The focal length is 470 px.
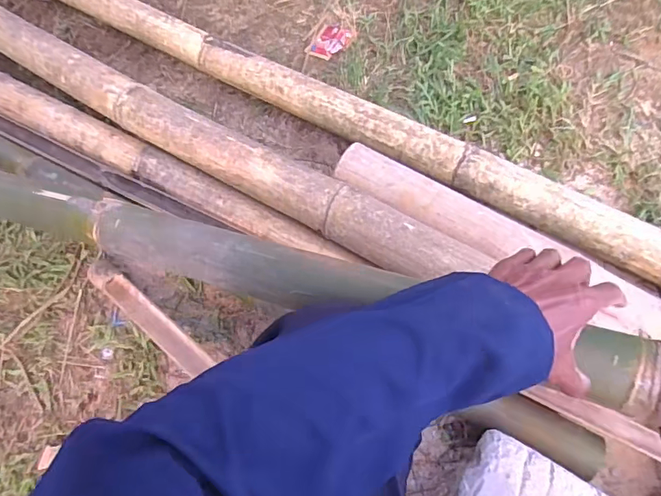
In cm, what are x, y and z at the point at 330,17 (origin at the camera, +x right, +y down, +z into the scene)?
(-0.1, -46.8, 95.2)

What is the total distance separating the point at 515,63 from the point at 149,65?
0.717 metres

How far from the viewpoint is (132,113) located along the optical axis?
0.755 m

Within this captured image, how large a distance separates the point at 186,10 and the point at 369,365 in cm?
98.4

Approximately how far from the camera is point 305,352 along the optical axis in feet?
0.860

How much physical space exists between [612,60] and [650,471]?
682mm

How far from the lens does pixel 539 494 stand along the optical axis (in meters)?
0.513

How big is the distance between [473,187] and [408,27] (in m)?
0.399

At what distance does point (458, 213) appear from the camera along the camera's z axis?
646mm

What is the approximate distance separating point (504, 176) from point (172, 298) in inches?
21.70

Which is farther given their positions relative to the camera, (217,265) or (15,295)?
(15,295)

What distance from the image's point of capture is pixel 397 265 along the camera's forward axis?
61.3 cm

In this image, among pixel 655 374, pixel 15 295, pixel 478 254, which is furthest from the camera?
pixel 15 295

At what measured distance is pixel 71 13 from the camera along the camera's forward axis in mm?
987

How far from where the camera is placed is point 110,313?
2.489 ft

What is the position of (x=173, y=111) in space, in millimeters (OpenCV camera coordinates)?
(-248, -215, 736)

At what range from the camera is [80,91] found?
793 mm

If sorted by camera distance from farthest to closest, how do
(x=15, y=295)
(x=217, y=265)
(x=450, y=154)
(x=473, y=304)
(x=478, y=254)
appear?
1. (x=15, y=295)
2. (x=450, y=154)
3. (x=478, y=254)
4. (x=217, y=265)
5. (x=473, y=304)

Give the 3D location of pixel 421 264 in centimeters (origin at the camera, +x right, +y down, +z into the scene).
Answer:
(11.6, 2.1, 59.4)

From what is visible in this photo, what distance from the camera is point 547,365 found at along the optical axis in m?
0.337

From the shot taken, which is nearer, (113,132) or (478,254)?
(478,254)

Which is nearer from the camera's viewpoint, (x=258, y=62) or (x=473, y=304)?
(x=473, y=304)

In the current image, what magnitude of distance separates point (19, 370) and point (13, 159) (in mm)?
354
